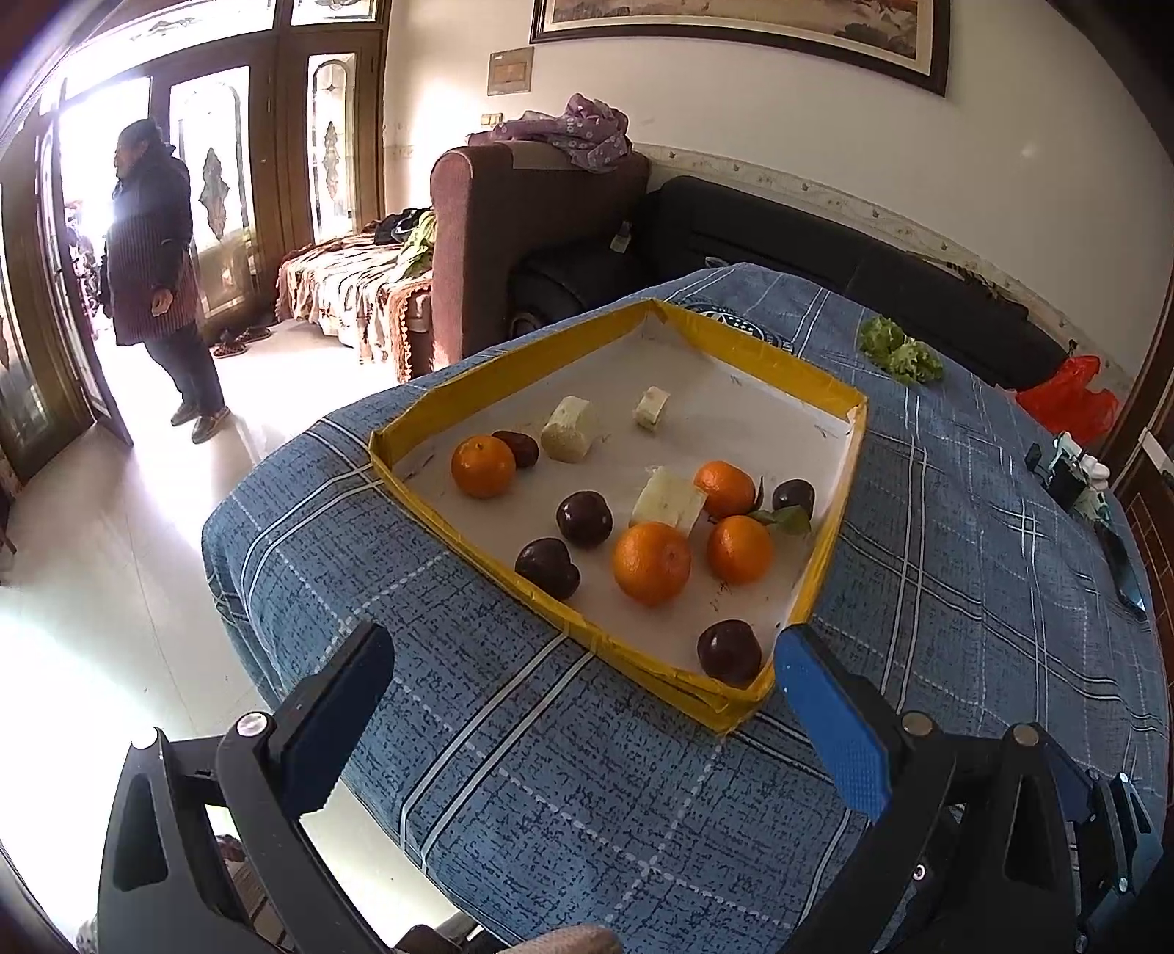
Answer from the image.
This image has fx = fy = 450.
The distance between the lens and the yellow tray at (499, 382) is 29.3 centimetres.
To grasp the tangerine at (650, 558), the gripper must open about 3.6 centimetres.
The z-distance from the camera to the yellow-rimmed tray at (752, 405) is 35.4 centimetres.
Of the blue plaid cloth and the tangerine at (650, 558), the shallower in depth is the blue plaid cloth.
